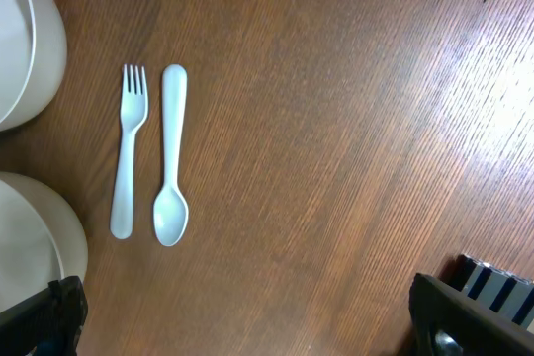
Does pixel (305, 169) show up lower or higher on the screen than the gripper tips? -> higher
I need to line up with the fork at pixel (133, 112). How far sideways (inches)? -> left 4 in
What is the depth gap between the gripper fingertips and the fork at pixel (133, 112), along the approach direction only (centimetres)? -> 21 cm
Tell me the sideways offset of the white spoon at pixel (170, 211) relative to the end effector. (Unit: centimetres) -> left 6 cm
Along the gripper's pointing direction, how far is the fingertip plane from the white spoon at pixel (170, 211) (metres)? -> 0.18 m
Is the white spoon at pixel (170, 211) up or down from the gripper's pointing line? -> down
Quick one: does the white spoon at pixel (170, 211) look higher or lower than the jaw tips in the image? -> higher
